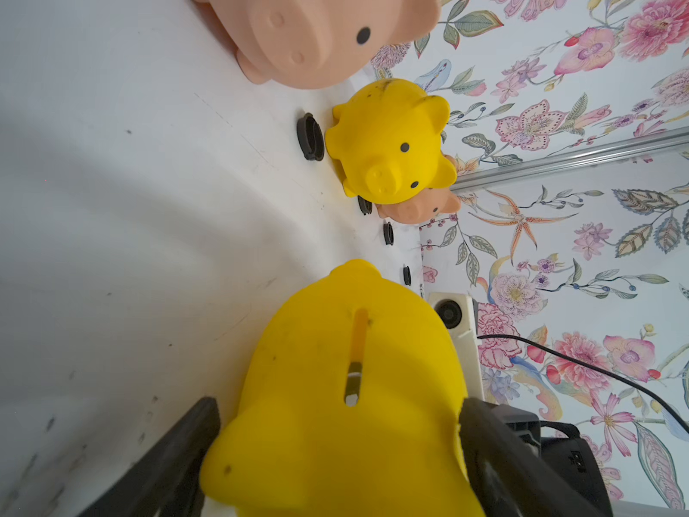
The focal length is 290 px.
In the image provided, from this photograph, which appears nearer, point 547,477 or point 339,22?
point 547,477

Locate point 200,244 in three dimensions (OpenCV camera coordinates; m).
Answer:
(-0.064, -0.006, 0.127)

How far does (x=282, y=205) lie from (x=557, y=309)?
2.597ft

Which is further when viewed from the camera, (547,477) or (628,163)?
(628,163)

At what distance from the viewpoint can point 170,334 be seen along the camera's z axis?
0.362 ft

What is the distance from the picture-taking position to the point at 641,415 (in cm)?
62.0

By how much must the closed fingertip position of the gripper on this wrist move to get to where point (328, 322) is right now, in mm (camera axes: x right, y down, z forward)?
(-5, -25, 17)

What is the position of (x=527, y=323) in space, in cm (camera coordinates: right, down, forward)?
(46.1, 15.2, 73.9)

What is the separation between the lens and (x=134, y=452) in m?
0.095

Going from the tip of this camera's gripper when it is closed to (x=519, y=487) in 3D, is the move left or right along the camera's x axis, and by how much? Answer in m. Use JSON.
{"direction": "right", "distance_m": 0.042}

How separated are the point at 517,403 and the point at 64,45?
34.67 inches

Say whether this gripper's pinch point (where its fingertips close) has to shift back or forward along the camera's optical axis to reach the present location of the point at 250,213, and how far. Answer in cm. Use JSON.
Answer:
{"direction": "forward", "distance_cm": 6.4}

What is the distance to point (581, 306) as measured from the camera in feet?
2.319

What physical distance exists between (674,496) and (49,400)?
0.953 m

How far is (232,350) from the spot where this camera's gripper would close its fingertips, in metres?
0.067

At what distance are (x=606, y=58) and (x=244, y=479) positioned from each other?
0.823m

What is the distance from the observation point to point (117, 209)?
3.81 inches

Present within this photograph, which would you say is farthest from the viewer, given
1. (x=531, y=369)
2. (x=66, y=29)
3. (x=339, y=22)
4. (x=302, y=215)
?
(x=531, y=369)

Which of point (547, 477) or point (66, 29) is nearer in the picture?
point (547, 477)

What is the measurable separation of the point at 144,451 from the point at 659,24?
2.799ft

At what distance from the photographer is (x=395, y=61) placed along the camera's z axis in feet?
1.828

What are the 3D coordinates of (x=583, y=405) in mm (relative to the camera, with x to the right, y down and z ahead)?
(532, 306, 658)

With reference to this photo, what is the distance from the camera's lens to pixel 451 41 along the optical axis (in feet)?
1.736

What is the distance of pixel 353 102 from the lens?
0.261 meters

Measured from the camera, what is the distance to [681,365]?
0.618m

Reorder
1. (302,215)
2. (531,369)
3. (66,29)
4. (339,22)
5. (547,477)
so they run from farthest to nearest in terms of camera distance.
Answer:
(531,369) > (302,215) > (339,22) > (66,29) > (547,477)

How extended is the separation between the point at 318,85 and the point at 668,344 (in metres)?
0.894
